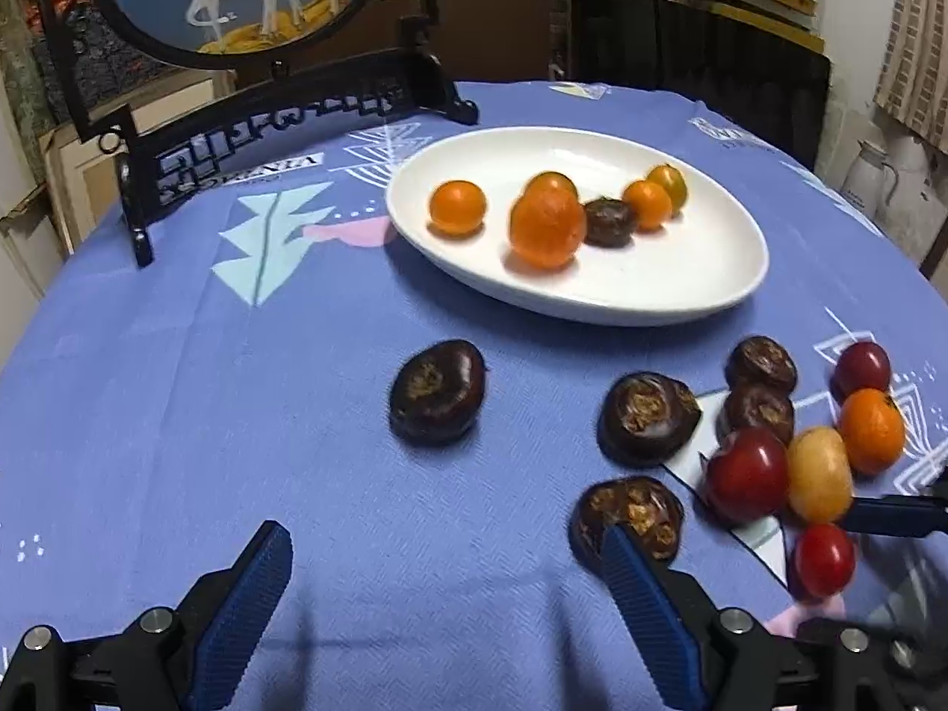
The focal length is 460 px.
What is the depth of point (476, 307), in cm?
24.6
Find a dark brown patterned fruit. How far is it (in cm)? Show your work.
Position in the image: (437, 393)
Endpoints: (434, 444), (438, 343)
Size in pixels = sqrt((438 - 434)^2 + (444 - 343)^2) = 101 px
Real size ≈ 4.2 cm
Distance = focal length * real size / size in pixels = 460 * 4.2 / 101 = 19.1 cm
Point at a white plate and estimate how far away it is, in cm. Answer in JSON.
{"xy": [682, 272], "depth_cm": 25.4}
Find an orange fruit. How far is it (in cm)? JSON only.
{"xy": [458, 201], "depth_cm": 25.4}
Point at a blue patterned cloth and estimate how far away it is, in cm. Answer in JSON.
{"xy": [445, 710], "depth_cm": 12.8}
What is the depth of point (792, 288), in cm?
25.5
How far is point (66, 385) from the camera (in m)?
0.229
